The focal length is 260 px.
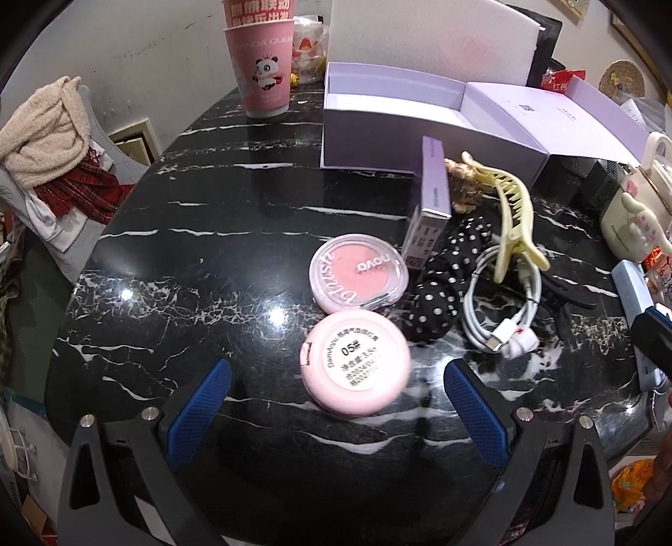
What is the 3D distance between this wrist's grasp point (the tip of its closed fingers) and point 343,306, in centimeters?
2.4

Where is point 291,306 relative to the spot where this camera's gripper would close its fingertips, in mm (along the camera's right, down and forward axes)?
(-24, -22, 12)

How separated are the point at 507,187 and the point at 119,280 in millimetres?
288

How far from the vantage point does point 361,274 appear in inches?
5.65

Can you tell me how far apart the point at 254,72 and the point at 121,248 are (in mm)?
234

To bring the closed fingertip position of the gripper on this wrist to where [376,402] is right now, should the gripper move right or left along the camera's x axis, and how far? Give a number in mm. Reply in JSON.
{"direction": "right", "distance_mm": 18}

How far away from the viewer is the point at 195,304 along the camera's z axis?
0.14 m

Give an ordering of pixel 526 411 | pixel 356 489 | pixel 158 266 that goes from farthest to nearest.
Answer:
1. pixel 158 266
2. pixel 356 489
3. pixel 526 411

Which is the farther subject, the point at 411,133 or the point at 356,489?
the point at 411,133

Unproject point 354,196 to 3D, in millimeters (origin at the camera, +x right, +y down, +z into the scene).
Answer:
(15, -67, 190)

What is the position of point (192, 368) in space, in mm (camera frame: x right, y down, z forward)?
(-78, 46, 121)

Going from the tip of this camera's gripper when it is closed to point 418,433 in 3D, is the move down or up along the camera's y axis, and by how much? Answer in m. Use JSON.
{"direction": "down", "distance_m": 0.039}

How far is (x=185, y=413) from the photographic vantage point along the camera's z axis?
0.222 feet

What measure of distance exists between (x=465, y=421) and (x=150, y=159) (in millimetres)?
1065

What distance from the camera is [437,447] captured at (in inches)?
4.08

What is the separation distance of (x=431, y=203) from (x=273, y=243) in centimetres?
10.1

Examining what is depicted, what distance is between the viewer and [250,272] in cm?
15.3

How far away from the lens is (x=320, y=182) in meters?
0.20

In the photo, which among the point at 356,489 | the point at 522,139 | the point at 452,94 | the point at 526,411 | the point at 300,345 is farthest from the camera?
the point at 452,94

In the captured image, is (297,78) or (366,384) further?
(297,78)

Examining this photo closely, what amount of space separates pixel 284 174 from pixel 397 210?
99 millimetres

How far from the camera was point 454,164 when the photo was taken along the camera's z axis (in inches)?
6.57

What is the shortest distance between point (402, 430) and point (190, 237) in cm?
18.5

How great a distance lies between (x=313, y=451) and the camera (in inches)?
4.08

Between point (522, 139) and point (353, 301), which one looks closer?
point (353, 301)

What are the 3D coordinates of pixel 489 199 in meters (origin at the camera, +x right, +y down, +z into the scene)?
(0.145, -0.080, 0.201)

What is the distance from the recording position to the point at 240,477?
9.4 centimetres
